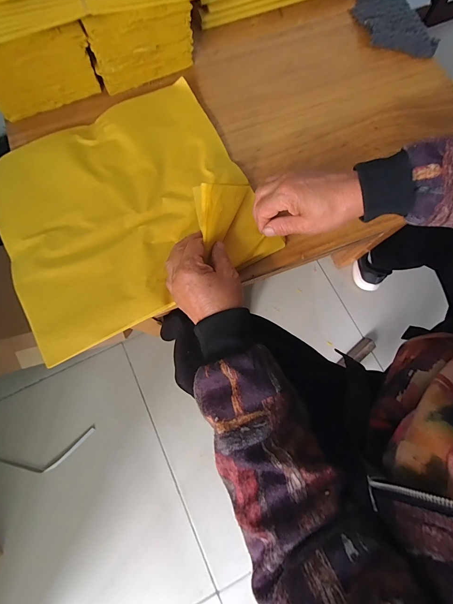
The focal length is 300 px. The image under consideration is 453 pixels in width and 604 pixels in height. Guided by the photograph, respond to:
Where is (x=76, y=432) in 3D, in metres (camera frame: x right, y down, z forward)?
(-0.379, 0.316, 0.786)

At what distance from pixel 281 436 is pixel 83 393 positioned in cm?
67.8

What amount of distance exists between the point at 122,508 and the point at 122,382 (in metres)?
0.277

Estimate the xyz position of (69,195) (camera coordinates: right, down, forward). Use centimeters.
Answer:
(-20.8, -14.4, 37.6)

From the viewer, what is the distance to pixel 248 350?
28.7 centimetres

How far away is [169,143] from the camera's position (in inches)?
15.52

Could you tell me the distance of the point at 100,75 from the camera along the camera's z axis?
394mm

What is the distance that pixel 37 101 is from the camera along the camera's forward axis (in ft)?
1.286

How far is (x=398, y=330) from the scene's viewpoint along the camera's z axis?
2.728 ft

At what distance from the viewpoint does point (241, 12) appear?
0.441 m

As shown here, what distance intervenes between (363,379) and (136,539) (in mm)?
665

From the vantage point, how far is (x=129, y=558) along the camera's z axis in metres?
0.742

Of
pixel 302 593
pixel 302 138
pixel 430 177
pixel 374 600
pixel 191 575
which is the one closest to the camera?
pixel 374 600

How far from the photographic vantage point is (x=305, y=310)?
2.796 feet

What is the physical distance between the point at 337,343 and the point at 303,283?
0.619 feet

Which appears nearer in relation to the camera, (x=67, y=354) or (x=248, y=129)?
(x=67, y=354)

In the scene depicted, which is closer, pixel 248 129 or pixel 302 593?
pixel 302 593

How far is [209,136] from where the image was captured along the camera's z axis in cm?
39.8

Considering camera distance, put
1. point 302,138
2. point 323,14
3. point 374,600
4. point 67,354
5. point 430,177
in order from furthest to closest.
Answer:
1. point 323,14
2. point 302,138
3. point 67,354
4. point 430,177
5. point 374,600

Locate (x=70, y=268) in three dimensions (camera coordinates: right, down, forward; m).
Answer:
(-0.192, -0.045, 0.361)

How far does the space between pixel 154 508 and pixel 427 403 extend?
0.707 metres

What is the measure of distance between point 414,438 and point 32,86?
587 millimetres

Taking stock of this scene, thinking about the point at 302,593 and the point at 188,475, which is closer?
the point at 302,593
